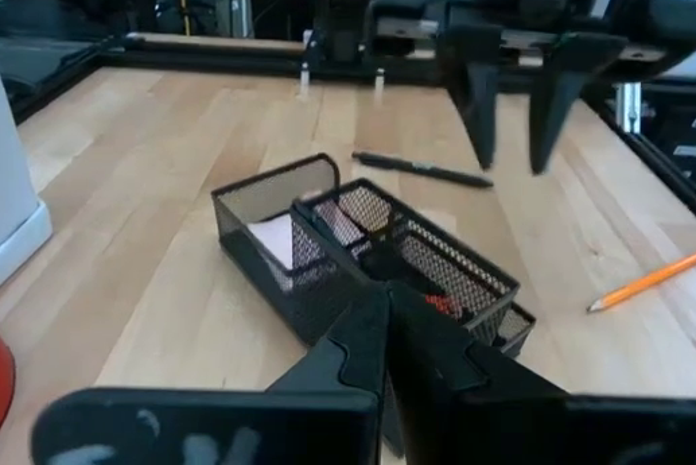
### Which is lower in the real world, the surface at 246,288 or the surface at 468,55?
the surface at 246,288

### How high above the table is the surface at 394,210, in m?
roughly 0.093 m

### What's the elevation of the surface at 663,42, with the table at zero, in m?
roughly 0.172 m

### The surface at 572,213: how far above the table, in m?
roughly 0.000 m

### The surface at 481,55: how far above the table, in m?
roughly 0.159 m

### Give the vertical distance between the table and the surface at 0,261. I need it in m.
roughly 0.019 m

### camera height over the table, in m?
roughly 0.233 m

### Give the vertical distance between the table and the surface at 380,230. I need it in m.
roughly 0.075 m

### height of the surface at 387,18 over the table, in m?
roughly 0.173 m

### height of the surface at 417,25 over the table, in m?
roughly 0.170 m

